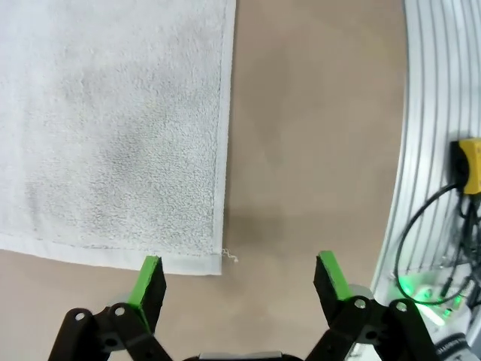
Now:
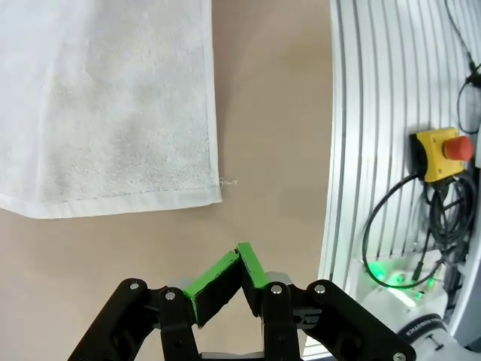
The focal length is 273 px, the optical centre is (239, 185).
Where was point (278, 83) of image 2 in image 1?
[347, 68]
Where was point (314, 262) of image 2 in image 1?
[364, 284]
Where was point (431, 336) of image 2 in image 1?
[459, 357]
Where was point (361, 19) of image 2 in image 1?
[408, 12]
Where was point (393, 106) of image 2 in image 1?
[437, 109]
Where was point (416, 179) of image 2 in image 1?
[454, 189]
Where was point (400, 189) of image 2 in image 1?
[438, 200]
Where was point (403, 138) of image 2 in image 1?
[444, 146]
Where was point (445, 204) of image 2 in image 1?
[475, 217]
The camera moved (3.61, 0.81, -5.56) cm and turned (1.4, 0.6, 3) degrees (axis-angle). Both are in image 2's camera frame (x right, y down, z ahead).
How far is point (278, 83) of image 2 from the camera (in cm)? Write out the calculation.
Same point in image 1: (347, 68)
Lens distortion: too large to triangulate
Depth ≈ 23.1 cm
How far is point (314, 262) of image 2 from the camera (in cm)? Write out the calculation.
Same point in image 1: (364, 284)
Lens distortion: too large to triangulate
Depth ≈ 27.0 cm
